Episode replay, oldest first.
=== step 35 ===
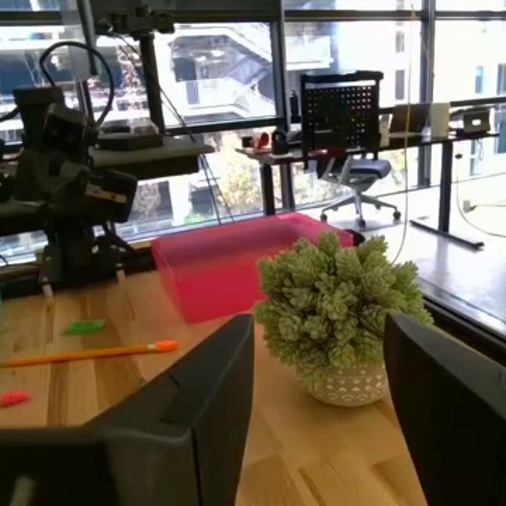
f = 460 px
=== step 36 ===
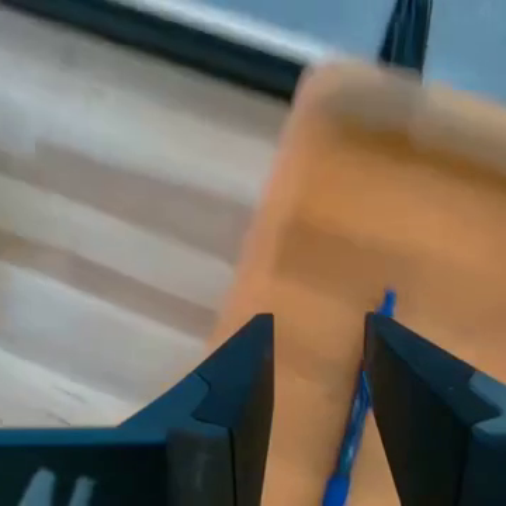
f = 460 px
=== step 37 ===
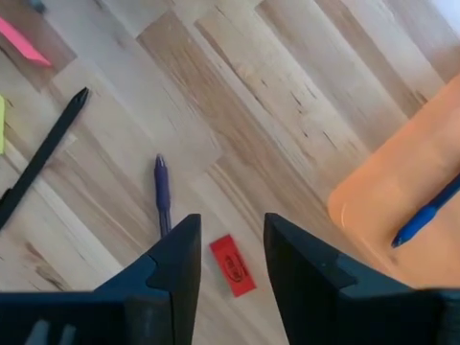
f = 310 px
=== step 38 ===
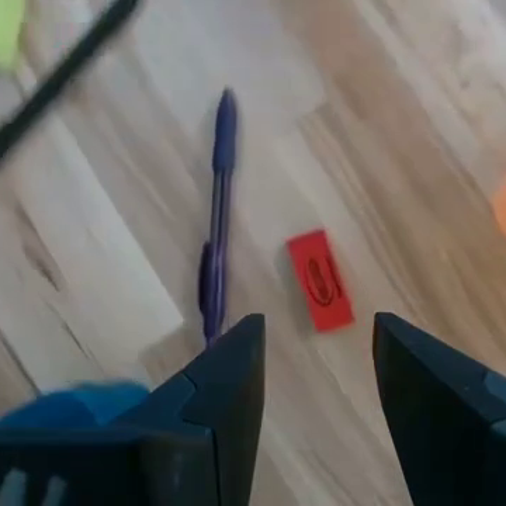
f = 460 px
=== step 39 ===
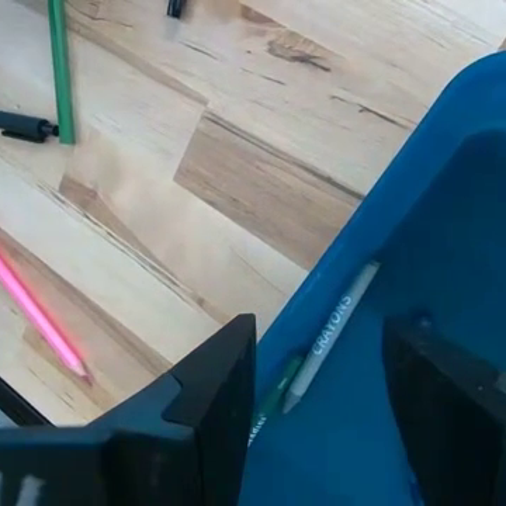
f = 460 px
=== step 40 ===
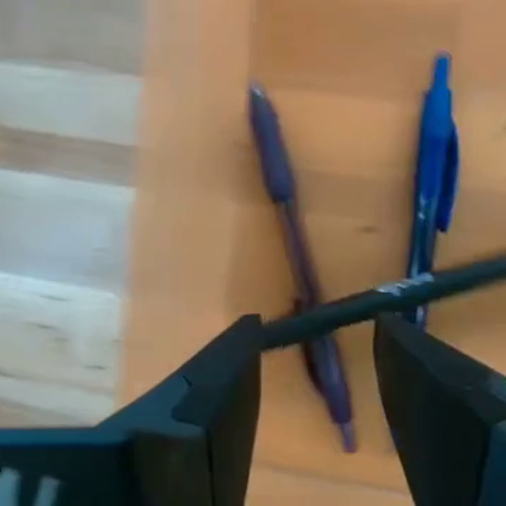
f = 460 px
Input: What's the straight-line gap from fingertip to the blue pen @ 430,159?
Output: roughly 0.08 m
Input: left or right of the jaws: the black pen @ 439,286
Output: right
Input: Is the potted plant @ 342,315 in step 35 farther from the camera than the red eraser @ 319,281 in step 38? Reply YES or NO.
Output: YES
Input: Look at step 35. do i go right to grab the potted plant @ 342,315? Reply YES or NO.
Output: YES
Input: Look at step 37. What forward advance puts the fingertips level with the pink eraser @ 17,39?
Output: roughly 0.15 m
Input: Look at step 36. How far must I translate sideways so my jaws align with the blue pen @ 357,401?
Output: right: 0.03 m
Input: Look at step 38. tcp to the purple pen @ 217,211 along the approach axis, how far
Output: roughly 0.13 m
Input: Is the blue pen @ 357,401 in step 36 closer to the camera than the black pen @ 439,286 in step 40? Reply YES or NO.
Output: NO
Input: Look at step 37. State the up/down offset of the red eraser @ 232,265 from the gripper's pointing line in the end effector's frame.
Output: down: 0.11 m
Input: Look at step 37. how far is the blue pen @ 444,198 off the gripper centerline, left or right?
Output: right: 0.19 m
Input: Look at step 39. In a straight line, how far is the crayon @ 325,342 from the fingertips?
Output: roughly 0.10 m
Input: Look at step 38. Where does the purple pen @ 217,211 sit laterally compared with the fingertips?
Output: left: 0.04 m
